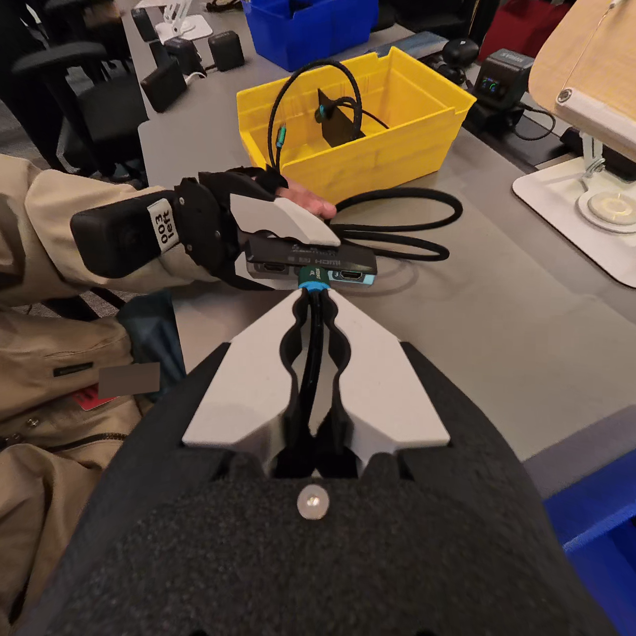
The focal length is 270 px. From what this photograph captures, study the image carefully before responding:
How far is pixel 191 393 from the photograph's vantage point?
76mm

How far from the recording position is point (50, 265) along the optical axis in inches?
12.53

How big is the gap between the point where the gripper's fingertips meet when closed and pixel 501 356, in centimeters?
25.6

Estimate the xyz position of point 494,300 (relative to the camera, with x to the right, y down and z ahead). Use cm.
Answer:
(21.7, -2.1, 32.9)

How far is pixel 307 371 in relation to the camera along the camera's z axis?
141 millimetres

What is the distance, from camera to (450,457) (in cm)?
6.0

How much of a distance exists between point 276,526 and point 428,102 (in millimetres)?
561

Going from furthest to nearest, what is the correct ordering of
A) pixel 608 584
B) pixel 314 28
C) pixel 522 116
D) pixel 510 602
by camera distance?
pixel 314 28 > pixel 522 116 > pixel 608 584 > pixel 510 602

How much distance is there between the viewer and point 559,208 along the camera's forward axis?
38.4 centimetres

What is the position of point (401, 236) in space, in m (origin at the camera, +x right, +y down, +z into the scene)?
(0.111, -0.108, 0.354)

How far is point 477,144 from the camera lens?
473 millimetres

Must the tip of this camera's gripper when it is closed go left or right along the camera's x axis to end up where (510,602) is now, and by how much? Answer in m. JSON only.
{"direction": "right", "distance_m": 0.029}

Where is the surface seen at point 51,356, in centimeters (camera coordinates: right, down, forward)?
(-28.2, 4.1, 28.3)

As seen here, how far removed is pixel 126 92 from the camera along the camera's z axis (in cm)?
106.7

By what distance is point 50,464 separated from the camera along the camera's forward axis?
0.826 ft

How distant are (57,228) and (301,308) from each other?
1.089 ft

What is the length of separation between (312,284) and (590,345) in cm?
33.7

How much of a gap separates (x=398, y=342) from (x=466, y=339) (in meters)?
0.26

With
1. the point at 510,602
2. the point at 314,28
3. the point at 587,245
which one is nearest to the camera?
the point at 510,602

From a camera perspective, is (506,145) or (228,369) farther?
(506,145)

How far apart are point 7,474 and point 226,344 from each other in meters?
0.30

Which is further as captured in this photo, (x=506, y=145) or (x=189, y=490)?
(x=506, y=145)

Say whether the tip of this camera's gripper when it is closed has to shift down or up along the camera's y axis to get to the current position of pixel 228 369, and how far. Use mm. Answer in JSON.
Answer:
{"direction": "down", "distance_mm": 31}

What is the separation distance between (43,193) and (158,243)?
186 mm

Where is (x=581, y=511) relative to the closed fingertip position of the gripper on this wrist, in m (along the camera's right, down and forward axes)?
(0.174, 0.143, 0.023)

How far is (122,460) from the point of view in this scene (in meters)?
0.06

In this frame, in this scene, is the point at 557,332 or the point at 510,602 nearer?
the point at 510,602
